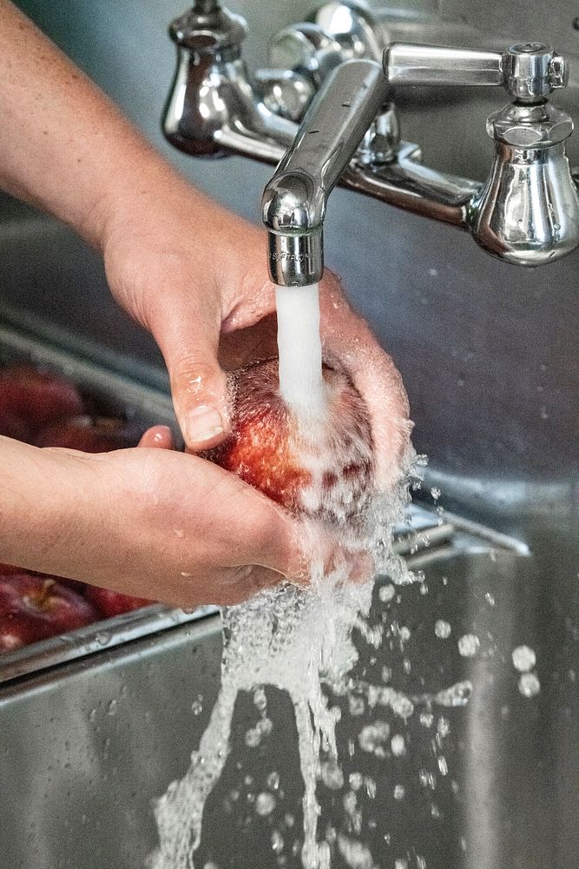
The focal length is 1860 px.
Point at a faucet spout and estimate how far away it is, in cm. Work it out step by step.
Pixel: (318, 169)
Opposite edges: (274, 282), (361, 60)
Apparent size = √((361 − 274)² + (282 − 60)²) = 238 px
Real size ≈ 10.0 cm
Distance from the camera = focal length × real size / apparent size = 1860 × 10.0 / 238 = 78.2 cm
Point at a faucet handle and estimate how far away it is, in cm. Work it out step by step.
Pixel: (478, 69)
Opposite edges: (383, 62), (567, 74)
Apparent size = √((567 − 383)² + (74 − 62)²) = 184 px
Real size ≈ 8.0 cm
Distance from the camera = focal length × real size / apparent size = 1860 × 8.0 / 184 = 80.9 cm
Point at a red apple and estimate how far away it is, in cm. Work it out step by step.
Pixel: (300, 446)
Opposite edges: (233, 395), (368, 496)
Apparent size = √((368 − 233)² + (496 − 395)²) = 169 px
Real size ≈ 7.6 cm
Distance from the camera = focal length × real size / apparent size = 1860 × 7.6 / 169 = 83.6 cm
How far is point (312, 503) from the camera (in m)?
0.837
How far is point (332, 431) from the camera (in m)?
0.841
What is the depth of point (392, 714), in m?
0.993
